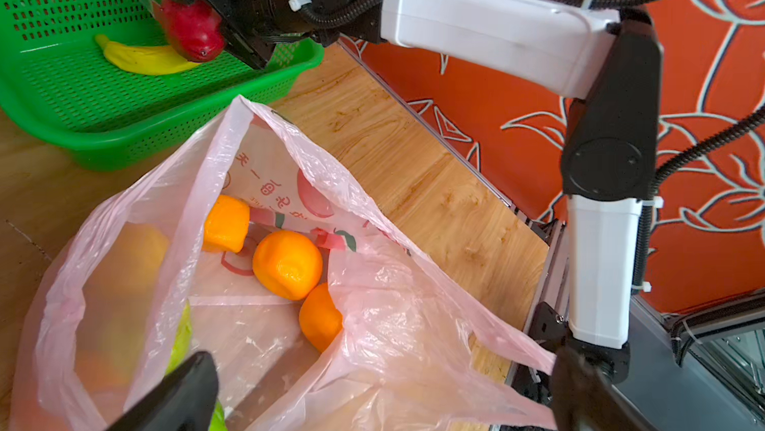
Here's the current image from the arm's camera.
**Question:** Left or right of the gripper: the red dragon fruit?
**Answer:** Left!

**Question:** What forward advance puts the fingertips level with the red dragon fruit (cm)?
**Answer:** 37.1 cm in the pointing direction.

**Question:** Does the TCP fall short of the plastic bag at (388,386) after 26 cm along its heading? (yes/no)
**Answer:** No

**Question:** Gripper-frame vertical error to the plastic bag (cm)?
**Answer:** A correction of 22.3 cm down.

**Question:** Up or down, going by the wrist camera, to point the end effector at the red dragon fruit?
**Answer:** Up, toward the red dragon fruit.

